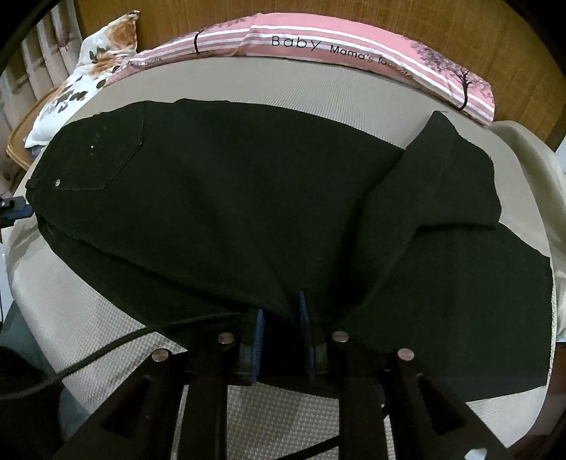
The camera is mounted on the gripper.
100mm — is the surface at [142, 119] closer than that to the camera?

Nope.

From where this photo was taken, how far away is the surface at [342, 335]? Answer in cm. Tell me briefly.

The distance between the lens and the surface at [342, 335] is 8.0cm.

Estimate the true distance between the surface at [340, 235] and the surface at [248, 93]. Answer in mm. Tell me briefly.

Measured point to point, the surface at [340, 235] and the surface at [248, 93] are 247mm apart.

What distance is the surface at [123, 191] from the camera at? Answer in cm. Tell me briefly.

The surface at [123, 191] lies at roughly 15.7cm from the camera.

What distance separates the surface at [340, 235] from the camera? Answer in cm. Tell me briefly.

The surface at [340, 235] has a depth from the camera of 13.8cm.

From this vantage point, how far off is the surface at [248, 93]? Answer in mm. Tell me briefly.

The surface at [248, 93] lies at roughly 253mm from the camera.

